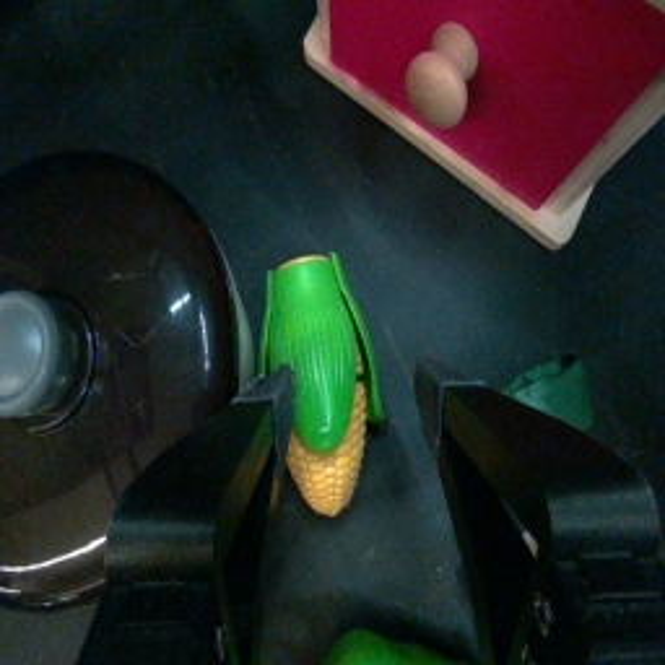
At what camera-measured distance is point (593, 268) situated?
18.5cm

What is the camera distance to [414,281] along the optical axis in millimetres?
185

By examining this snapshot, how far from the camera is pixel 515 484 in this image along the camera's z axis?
0.268 ft

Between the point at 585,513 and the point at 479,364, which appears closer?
the point at 585,513

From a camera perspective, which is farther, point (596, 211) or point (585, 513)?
point (596, 211)

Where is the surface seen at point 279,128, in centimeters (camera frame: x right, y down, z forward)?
(-2.7, -7.4, 20.0)

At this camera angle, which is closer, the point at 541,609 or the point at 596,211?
the point at 541,609

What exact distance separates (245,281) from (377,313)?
6.1cm

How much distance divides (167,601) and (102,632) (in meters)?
0.01

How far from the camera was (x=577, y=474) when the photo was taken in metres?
0.08

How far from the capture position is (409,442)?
6.80 inches

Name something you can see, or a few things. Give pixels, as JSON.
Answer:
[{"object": "corn", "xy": [326, 385]}, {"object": "dark tabletop", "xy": [157, 79]}, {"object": "round dark pot lid", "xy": [100, 338]}, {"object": "red tray", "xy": [507, 92]}]

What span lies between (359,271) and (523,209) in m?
0.08

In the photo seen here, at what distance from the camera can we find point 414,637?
15.9 centimetres

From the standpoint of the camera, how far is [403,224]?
19.0 cm

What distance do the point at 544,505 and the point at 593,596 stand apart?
1.3cm

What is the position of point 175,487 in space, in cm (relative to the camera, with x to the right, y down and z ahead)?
(-3.1, 2.3, 7.8)

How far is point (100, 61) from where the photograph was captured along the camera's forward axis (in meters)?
0.21
